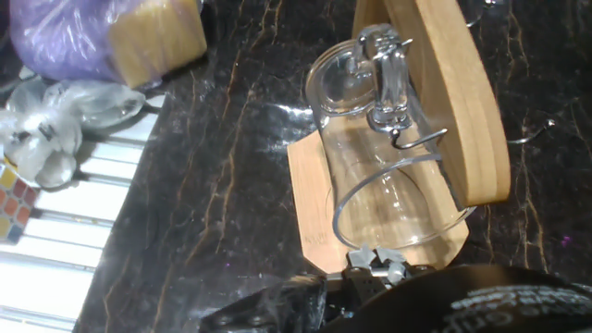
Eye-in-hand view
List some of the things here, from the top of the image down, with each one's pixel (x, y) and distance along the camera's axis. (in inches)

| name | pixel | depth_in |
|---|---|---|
| yellow sponge | [159, 37] | 16.6 |
| purple plastic bag | [57, 40] | 15.6 |
| clear plastic bag | [133, 43] | 16.0 |
| clear plastic bag | [42, 126] | 14.7 |
| clear glass mug | [391, 190] | 15.4 |
| white dish drying rack | [46, 277] | 14.6 |

